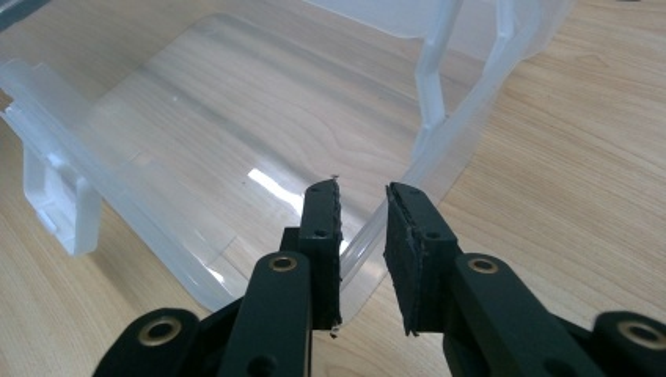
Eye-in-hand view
the box at (195,118) camera depth - 11.0 inches
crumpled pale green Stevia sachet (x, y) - not in view
distance camera to the point at (619,99) - 9.1 inches
estimated depth of the point at (646,223) - 7.5 inches
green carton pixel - no green carton in view
